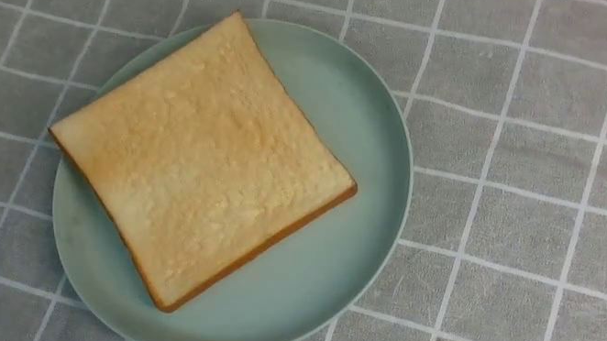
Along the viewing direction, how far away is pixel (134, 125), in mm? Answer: 421 mm
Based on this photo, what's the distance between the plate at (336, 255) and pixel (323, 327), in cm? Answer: 4 cm
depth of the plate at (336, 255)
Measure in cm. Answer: 41 cm
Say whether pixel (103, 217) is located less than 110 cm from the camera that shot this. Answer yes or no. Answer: Yes
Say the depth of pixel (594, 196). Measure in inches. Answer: 16 in
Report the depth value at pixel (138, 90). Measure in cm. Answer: 43 cm
